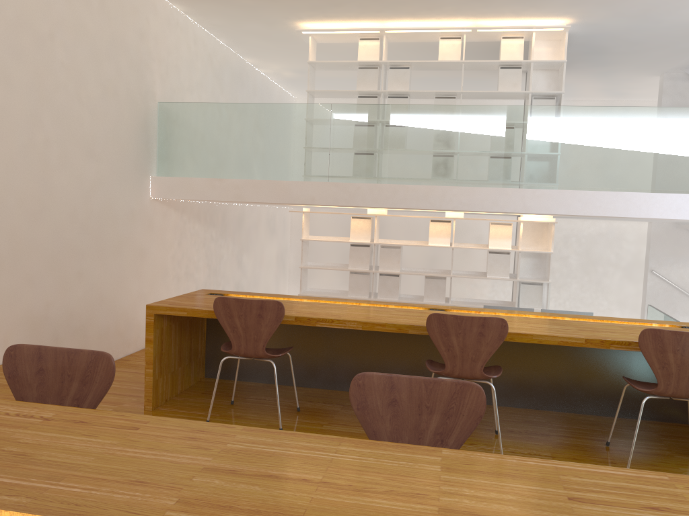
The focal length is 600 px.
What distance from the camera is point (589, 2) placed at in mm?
5763

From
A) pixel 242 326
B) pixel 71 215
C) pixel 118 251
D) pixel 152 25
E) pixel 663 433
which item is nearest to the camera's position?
pixel 242 326

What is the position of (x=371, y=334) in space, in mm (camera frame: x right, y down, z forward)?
(176, 492, 3846)

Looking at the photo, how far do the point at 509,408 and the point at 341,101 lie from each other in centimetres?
836

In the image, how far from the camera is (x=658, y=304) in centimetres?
846

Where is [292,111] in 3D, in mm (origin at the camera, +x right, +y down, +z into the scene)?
(-515, -1445, 5890)

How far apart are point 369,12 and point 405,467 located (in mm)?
5871

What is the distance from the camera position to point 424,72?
8844 millimetres

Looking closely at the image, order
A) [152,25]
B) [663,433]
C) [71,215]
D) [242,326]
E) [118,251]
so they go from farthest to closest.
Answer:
[152,25] → [118,251] → [71,215] → [663,433] → [242,326]

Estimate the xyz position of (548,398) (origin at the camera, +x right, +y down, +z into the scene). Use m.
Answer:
(1.25, 0.87, 3.67)

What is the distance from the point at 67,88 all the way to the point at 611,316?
30.3 feet

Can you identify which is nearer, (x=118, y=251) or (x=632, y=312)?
(x=118, y=251)

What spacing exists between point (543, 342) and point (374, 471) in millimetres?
1906

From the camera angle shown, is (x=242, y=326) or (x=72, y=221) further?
(x=72, y=221)

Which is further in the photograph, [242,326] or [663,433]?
[663,433]

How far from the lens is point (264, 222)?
983cm

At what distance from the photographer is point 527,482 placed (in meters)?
1.26

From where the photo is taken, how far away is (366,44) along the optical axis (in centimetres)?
688

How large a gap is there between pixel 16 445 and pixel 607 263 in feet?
34.5

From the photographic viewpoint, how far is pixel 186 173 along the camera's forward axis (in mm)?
6132

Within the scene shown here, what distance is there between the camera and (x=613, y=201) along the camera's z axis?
530 centimetres

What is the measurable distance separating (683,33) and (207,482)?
24.0ft

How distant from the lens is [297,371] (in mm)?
3952
